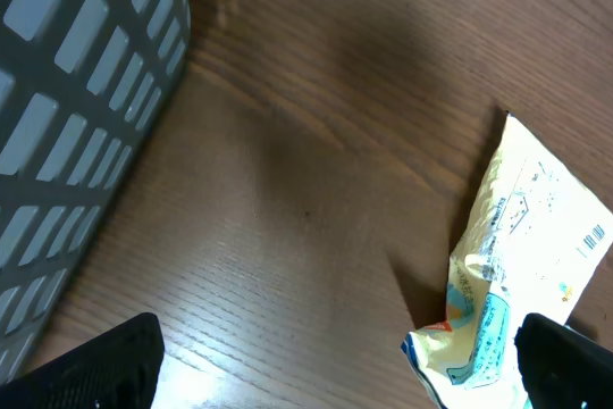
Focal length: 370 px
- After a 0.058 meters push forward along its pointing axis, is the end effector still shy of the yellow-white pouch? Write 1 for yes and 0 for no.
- 1
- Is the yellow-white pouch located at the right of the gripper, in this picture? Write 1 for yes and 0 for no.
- 1
